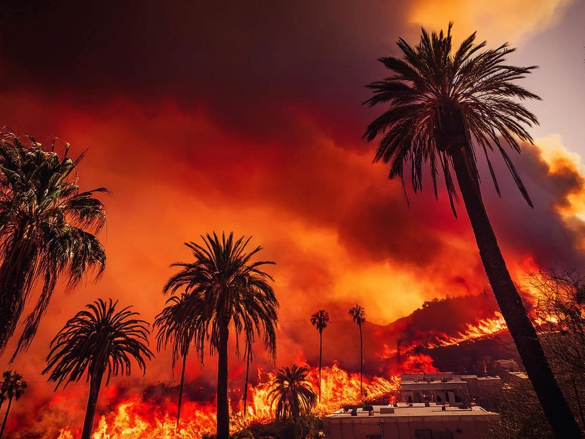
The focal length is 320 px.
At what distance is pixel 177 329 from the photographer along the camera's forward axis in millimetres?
22533

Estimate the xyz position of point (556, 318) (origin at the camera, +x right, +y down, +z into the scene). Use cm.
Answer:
(1132, 424, 1433)

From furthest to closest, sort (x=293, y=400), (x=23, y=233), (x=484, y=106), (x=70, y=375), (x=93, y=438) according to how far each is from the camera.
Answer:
(x=93, y=438) > (x=293, y=400) > (x=70, y=375) > (x=484, y=106) > (x=23, y=233)

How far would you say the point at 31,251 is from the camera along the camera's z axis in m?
12.2

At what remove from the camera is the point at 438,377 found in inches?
2703

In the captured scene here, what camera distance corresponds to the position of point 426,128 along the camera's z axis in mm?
17507

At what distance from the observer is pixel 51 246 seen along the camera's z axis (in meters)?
12.7

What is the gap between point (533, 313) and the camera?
16565mm

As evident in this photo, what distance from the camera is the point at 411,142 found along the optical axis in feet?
58.3

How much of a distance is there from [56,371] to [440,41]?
3543 centimetres

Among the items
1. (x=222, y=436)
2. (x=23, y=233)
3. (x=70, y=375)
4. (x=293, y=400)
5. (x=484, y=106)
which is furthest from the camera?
(x=293, y=400)

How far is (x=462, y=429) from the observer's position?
28.0 m

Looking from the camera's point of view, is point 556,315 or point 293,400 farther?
point 293,400

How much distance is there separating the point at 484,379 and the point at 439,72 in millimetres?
70605

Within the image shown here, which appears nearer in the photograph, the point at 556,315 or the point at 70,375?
the point at 556,315

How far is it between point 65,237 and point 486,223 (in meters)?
18.1

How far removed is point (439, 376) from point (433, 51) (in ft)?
233

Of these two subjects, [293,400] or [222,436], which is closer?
[222,436]

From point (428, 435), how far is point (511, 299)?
22241mm

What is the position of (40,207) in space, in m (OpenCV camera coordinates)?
(-10.63, -0.49, 12.93)

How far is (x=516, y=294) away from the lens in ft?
41.2

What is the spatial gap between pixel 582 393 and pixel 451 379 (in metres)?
59.0

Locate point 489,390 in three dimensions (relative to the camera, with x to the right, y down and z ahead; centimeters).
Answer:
(3610, 3138, 6083)
